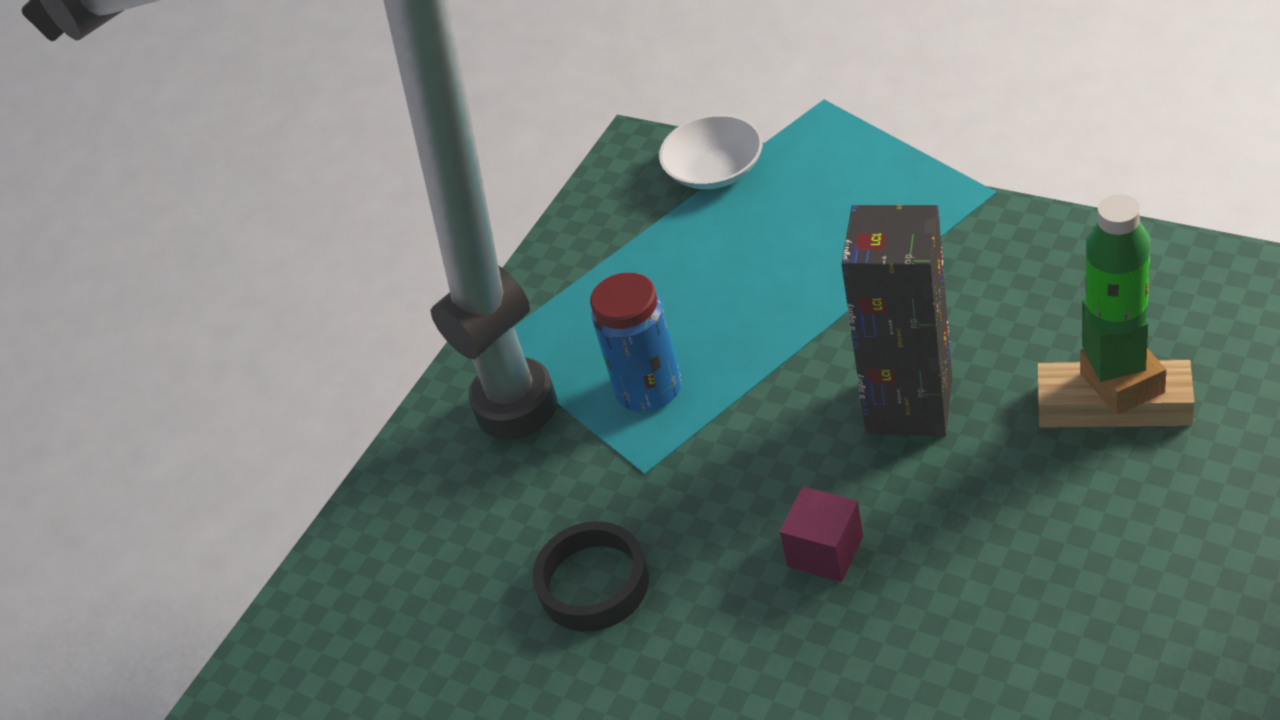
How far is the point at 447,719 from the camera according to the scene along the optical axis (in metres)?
1.316

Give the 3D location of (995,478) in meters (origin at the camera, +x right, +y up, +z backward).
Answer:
(0.293, -0.098, -1.373)

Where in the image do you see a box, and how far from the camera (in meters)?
(898, 318), 1.315 meters

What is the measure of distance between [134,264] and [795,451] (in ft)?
5.487

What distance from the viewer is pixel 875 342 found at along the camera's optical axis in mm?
1341

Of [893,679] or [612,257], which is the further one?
[612,257]

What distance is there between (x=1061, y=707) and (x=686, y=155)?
72.3 centimetres

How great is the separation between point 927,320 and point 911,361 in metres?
0.051

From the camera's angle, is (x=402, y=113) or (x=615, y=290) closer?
(x=615, y=290)

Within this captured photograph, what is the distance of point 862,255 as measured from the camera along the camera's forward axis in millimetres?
1284

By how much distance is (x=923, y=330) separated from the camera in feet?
4.328

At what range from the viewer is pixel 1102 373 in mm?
1337

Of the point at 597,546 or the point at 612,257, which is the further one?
the point at 612,257

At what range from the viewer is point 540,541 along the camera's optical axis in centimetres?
141.9

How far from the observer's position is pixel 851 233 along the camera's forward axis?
1302 mm

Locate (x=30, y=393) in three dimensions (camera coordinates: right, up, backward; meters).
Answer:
(-0.954, -0.052, -2.603)

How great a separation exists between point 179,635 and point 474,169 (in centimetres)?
119.0

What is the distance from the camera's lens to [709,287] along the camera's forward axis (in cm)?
158.4

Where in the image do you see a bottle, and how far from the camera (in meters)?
(1117, 267), 1.249 meters
